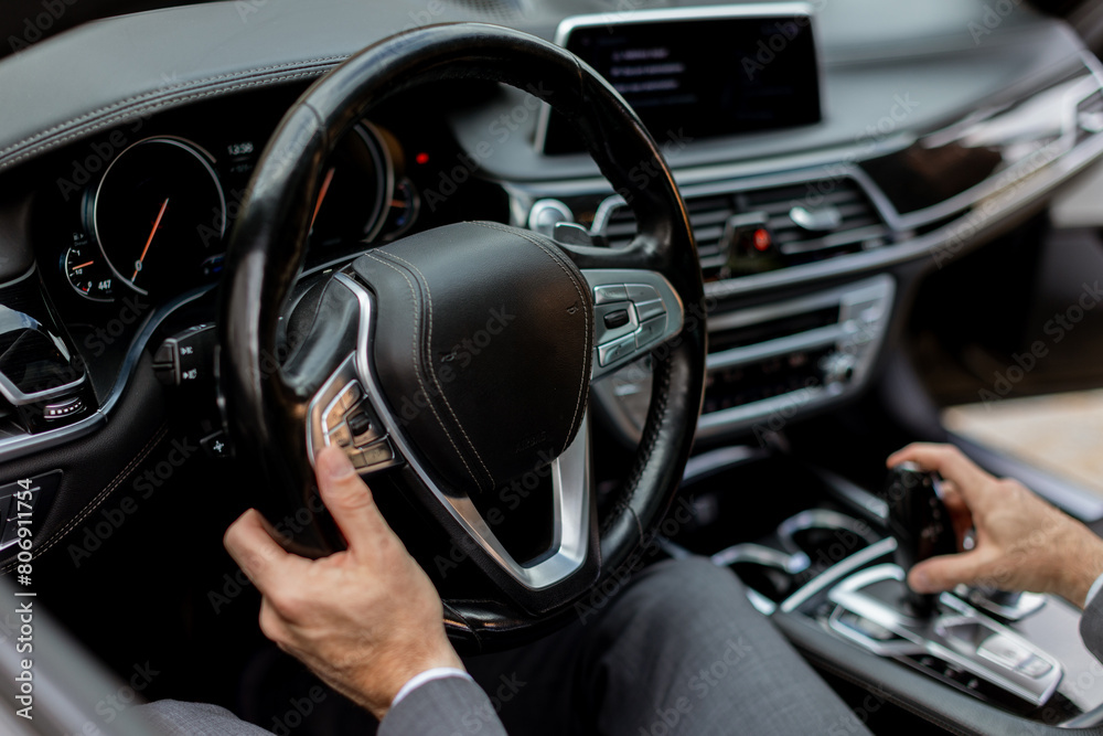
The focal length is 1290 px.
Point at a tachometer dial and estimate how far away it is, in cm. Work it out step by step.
Pixel: (159, 214)
Opposite edges: (150, 292), (167, 138)
Apparent size = √((167 − 150)² + (292 − 138)²) = 155 px
Physical size ≈ 10.8 cm
Depth = focal length × physical size / apparent size = 1290 × 10.8 / 155 = 89.9 cm
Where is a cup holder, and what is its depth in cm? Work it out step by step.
Pixel: (798, 551)
Opposite edges: (716, 564), (868, 526)
Apparent size = √((868 − 716)² + (564 − 526)²) = 157 px
Physical size ≈ 15.7 cm
Depth = focal length × physical size / apparent size = 1290 × 15.7 / 157 = 129.0 cm
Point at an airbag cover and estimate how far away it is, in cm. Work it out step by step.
Pixel: (480, 348)
Opposite edges: (447, 226), (515, 476)
Apparent size = √((515 − 447)² + (476 − 226)²) = 259 px
Physical size ≈ 15.9 cm
Depth = focal length × physical size / apparent size = 1290 × 15.9 / 259 = 79.2 cm
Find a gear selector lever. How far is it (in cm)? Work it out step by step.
Pixel: (918, 524)
Opposite edges: (911, 462), (928, 614)
Apparent size = √((928 − 911)² + (614 − 462)²) = 153 px
Physical size ≈ 12.4 cm
Depth = focal length × physical size / apparent size = 1290 × 12.4 / 153 = 104.5 cm
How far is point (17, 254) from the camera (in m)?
0.800
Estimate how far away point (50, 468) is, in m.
0.823
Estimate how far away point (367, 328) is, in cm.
75.2
